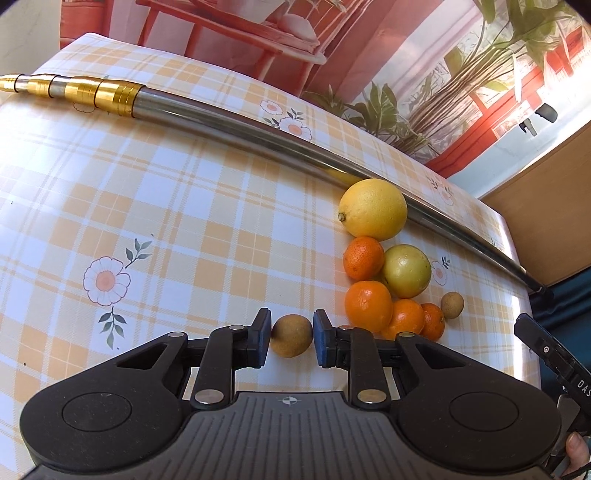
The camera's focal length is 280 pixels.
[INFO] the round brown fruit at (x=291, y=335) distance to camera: 5.3 inches
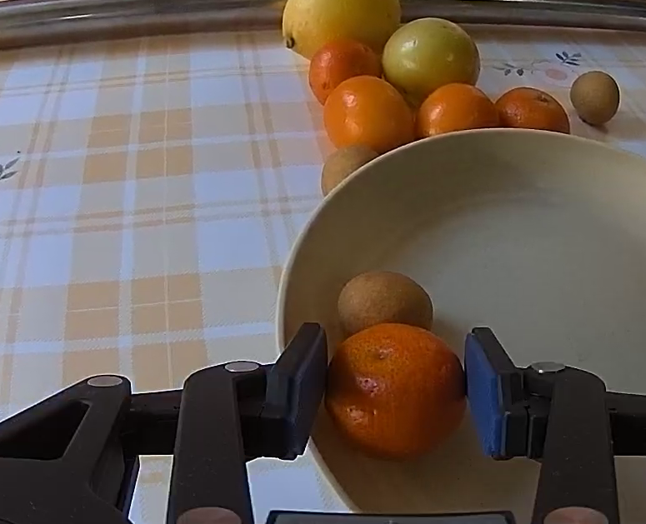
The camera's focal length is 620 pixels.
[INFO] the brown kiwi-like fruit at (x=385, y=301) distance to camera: 7.2 inches
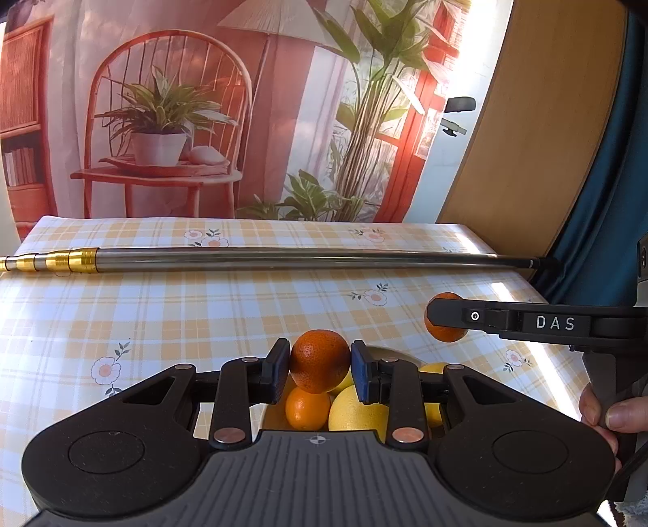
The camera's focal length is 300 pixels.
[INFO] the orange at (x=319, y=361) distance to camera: 5.4 inches
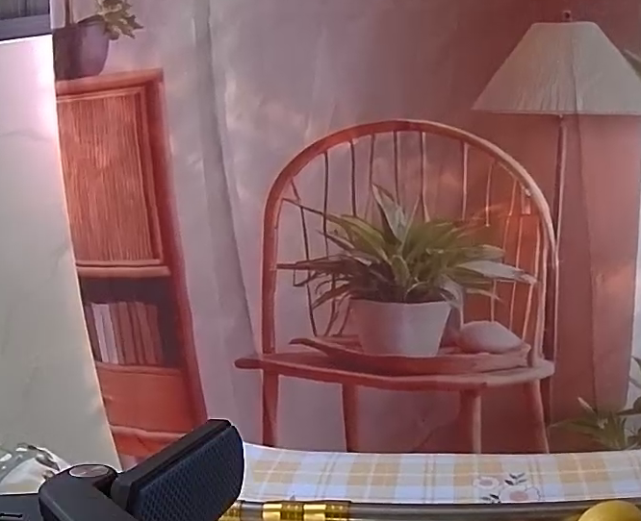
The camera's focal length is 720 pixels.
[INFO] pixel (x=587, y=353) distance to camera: 37.8 inches
